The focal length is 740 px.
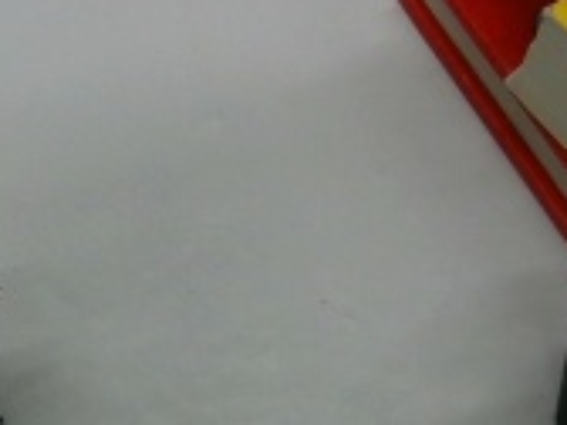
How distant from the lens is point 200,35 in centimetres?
13.8

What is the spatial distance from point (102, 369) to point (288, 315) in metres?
0.028

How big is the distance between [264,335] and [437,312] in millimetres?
26

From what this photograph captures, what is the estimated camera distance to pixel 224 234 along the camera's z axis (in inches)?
4.54

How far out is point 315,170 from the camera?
12.3 cm

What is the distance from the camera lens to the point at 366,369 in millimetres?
105

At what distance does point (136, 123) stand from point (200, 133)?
0.037 feet

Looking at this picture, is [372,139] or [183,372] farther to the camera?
[372,139]

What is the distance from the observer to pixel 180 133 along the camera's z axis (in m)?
0.125

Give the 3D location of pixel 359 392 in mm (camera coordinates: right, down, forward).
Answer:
(11, 26, 103)

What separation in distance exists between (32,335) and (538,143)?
0.083 meters

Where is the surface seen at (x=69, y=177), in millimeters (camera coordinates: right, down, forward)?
(-35, -6, 119)

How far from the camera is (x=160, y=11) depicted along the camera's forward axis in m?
0.140

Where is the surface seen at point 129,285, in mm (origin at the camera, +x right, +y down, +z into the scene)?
(-23, 11, 109)

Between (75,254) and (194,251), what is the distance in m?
0.018

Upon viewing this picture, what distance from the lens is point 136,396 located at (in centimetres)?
10.0

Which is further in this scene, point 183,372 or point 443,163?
point 443,163

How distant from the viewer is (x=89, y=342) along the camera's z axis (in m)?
0.104

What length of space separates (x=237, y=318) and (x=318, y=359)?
13 millimetres

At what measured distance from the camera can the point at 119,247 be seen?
0.113 metres

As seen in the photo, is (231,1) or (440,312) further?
(231,1)
